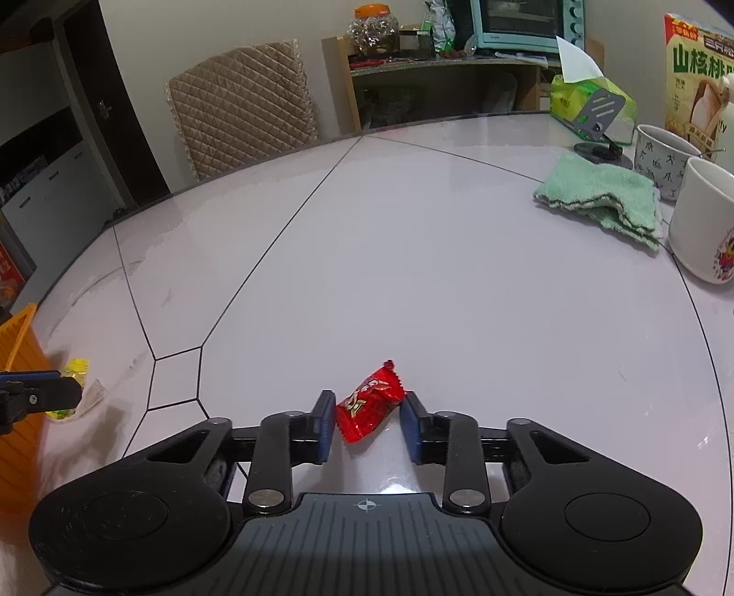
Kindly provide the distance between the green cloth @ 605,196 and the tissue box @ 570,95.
~0.298 m
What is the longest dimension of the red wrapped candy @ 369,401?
~0.039 m
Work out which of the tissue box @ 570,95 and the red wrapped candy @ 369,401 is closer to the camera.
the red wrapped candy
